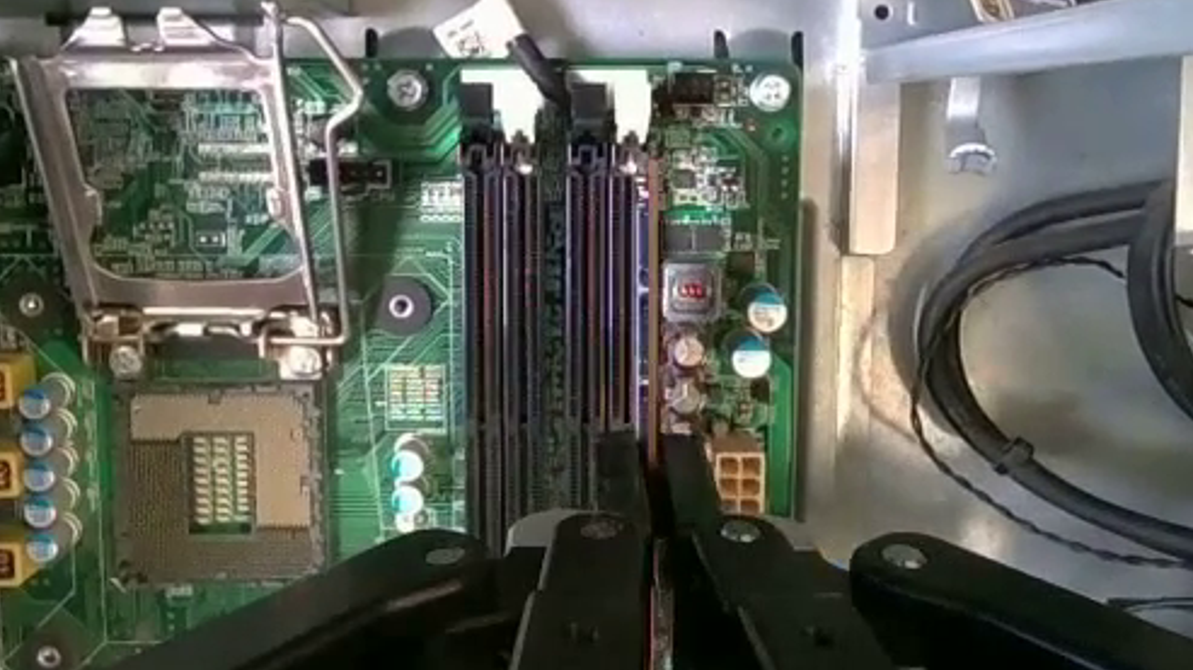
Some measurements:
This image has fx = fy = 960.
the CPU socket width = 41 mm.
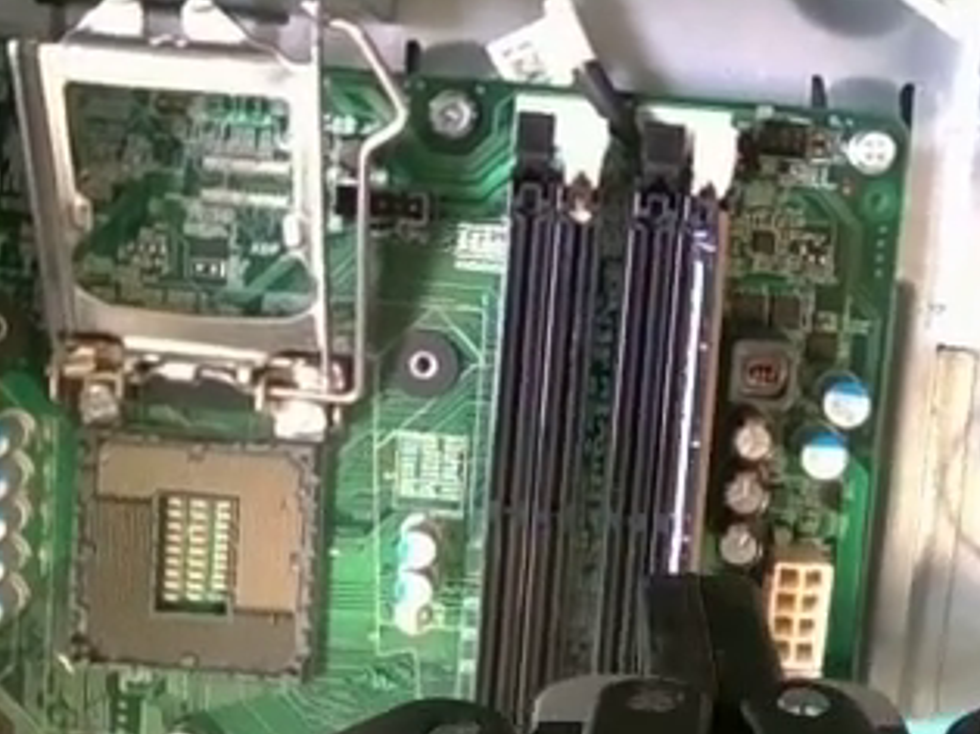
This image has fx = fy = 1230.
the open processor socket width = 39 mm.
